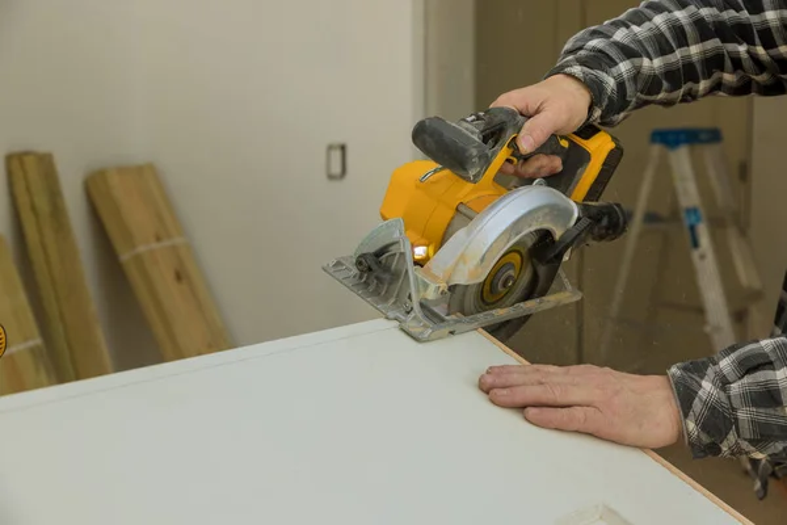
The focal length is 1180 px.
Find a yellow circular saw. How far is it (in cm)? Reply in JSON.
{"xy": [483, 229], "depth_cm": 119.6}
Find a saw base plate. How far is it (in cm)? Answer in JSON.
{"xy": [423, 293], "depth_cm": 122.5}
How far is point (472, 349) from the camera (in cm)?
120.9
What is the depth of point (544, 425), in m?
1.103
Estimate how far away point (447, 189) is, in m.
1.295
